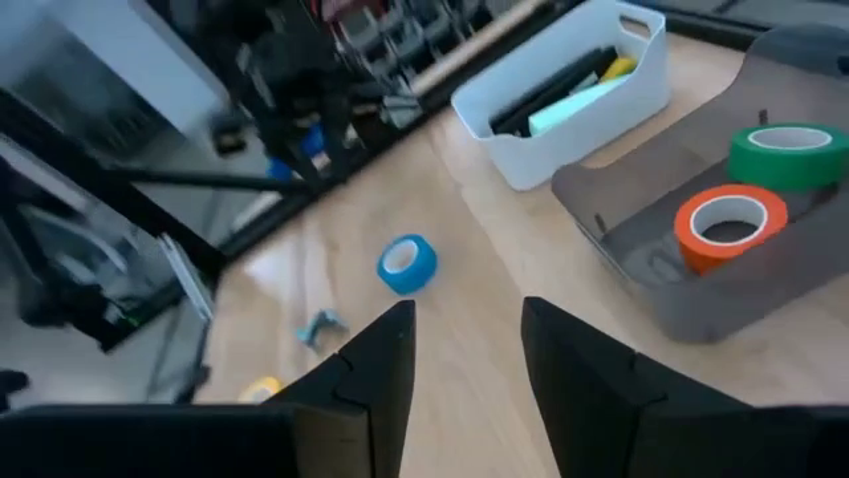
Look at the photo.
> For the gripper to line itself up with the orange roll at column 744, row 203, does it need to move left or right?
Right
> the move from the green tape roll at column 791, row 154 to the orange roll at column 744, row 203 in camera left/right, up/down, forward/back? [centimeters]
Left by 1.6 centimetres, down by 3.0 centimetres, forward by 1.7 centimetres
